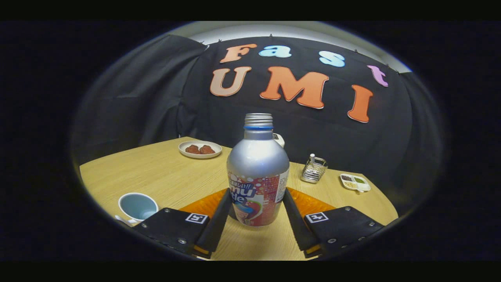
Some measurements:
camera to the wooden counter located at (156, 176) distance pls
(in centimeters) 28.7 cm
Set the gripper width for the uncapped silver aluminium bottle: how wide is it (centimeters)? 6.0 cm
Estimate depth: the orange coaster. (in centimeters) 10.0 cm
